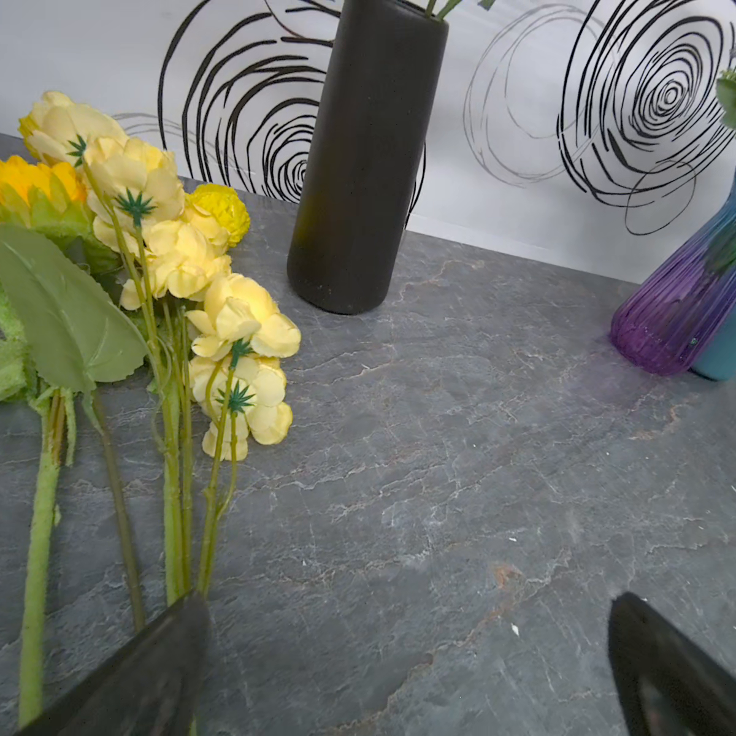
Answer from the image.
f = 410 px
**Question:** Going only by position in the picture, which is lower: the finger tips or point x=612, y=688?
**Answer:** point x=612, y=688

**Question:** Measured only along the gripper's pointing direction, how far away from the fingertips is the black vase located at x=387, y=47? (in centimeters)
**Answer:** ~25.6 centimeters

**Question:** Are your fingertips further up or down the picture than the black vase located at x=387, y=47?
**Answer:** down

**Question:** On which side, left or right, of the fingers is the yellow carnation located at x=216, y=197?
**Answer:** left

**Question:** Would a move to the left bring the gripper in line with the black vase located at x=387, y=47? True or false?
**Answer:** true

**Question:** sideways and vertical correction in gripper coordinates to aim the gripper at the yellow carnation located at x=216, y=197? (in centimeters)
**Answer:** left by 16.9 centimeters, then up by 5.3 centimeters

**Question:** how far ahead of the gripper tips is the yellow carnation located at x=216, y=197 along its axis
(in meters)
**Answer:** ~0.321 meters

